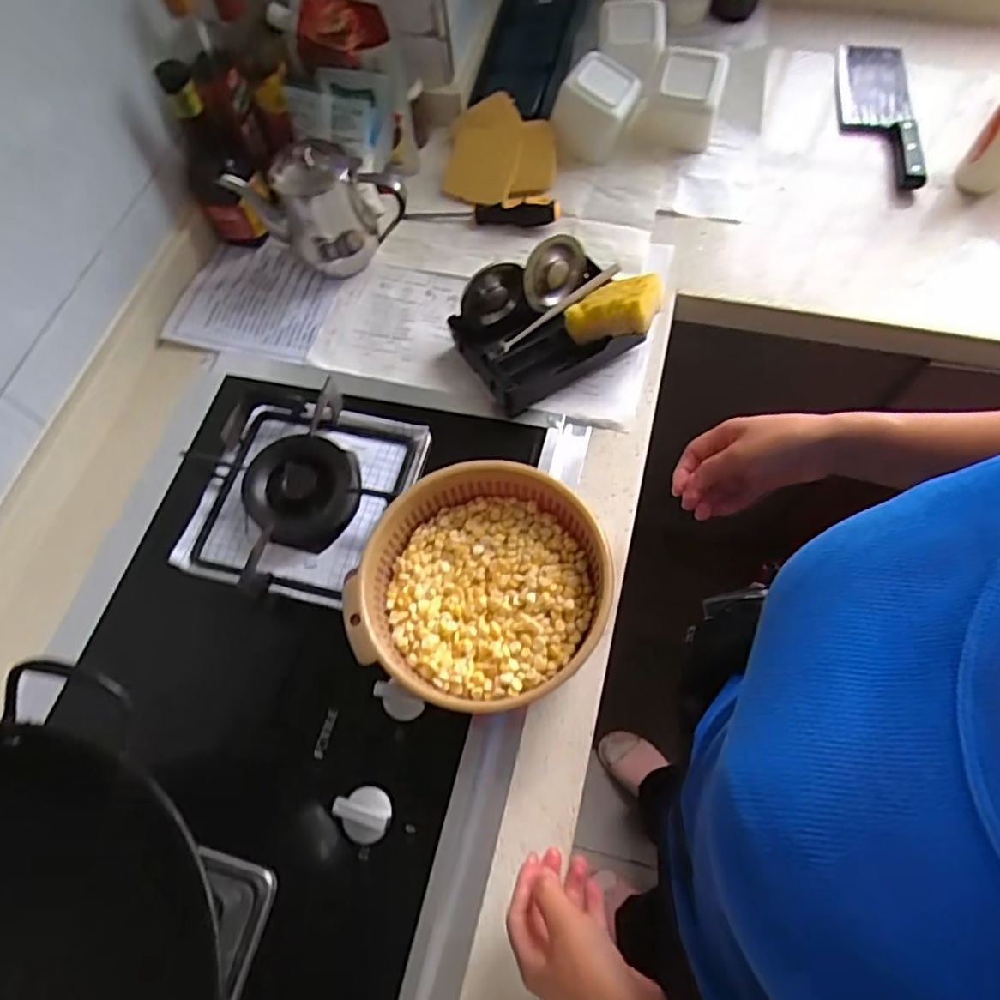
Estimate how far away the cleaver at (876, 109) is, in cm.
87.2
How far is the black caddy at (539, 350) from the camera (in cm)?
69.5
